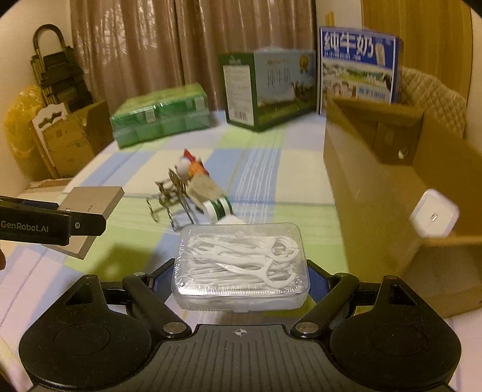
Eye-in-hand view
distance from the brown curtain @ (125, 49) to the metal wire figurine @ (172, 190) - 159.7 centimeters.
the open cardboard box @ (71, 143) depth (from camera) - 95.8 centimeters.
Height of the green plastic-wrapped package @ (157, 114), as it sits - 10.0 centimeters.
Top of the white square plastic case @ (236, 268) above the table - 11.2 centimeters.
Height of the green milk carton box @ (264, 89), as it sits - 19.4 centimeters.
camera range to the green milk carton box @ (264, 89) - 47.1 centimeters.
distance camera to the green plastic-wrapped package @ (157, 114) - 51.6 centimeters.
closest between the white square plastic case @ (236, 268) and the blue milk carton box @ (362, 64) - The white square plastic case.
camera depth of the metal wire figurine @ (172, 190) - 36.2 centimeters.
